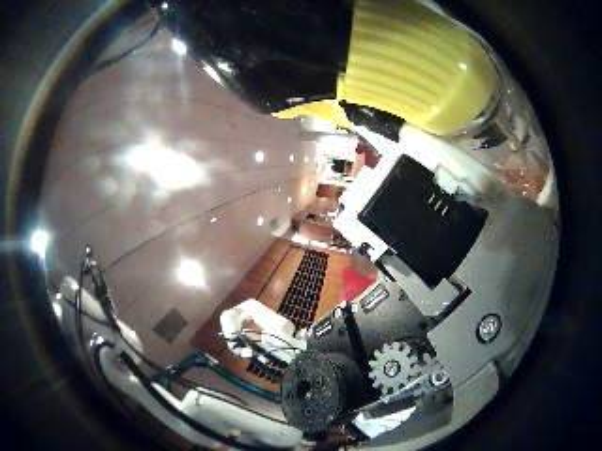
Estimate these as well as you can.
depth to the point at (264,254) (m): 3.64
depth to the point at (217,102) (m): 1.62
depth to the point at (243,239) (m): 2.88
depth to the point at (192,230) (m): 1.83
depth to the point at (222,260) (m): 2.44
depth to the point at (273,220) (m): 3.77
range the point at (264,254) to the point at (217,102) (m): 3.42
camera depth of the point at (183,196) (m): 1.61
